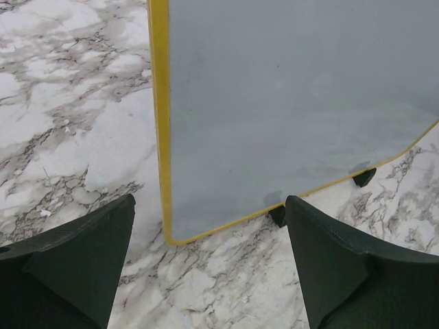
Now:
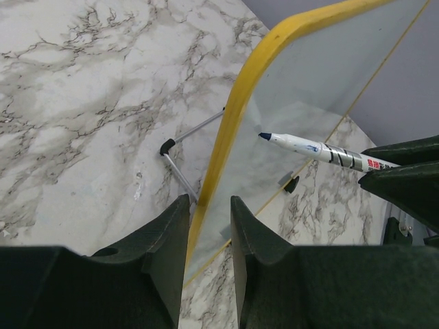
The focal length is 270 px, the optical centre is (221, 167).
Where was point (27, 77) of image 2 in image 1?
[123, 9]
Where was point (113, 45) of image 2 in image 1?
out of view
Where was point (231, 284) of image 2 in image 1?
[259, 257]
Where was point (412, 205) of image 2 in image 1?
moved
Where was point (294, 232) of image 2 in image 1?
hidden
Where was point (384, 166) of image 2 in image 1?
out of view
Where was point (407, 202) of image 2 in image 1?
moved
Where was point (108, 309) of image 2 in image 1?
on the gripper
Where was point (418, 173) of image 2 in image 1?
moved
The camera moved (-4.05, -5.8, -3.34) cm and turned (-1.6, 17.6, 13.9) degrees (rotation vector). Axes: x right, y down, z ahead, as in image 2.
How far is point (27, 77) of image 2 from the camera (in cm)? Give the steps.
Same point in image 1: (123, 9)
Lens distortion: small
Without the rotation = (123, 9) rotated by (1.6, -17.6, -13.9) degrees = (-38, 10)
Disparity in y = 10 - 77 = -67 px
Pixels from centre = 10 - 167 = -157 px
Depth = (focal length × move down - pixels from centre × move ahead) / disparity = (270 × (-5.8) - (-157) × (-3.34)) / (-67) = (-1566 - 524.38) / (-67) = -2090.38 / (-67) = 31.2 cm
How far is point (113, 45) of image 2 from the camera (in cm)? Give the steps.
Same point in image 1: out of view, so can't triangulate
Estimated depth ≈ 37.7 cm
